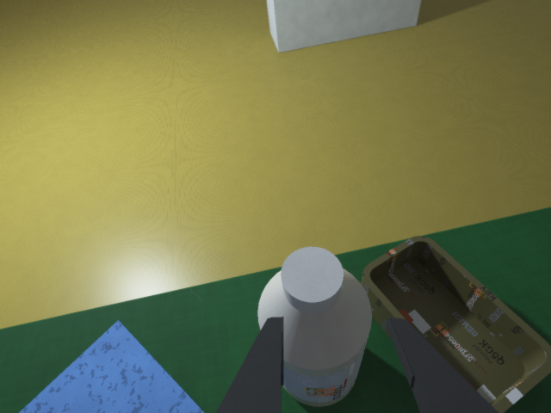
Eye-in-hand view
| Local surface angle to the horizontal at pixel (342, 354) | 55° |
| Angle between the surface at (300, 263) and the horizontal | 0° |
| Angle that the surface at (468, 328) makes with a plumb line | 90° |
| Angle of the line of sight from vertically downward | 40° |
